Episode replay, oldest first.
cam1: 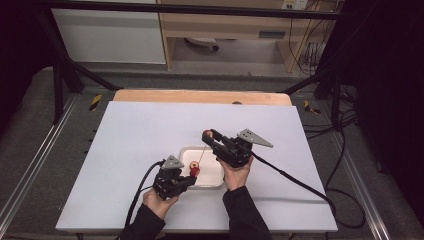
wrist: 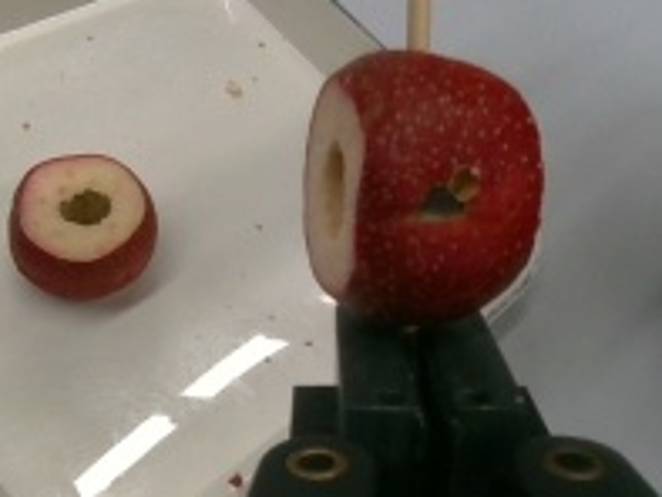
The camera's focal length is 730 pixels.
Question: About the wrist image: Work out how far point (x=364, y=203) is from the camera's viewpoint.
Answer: 3.2 inches.

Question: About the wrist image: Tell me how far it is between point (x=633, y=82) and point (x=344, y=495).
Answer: 9.6 inches.

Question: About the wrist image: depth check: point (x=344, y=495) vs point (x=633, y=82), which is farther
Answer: Point (x=633, y=82).

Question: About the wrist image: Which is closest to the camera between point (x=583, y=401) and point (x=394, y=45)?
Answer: Point (x=583, y=401).

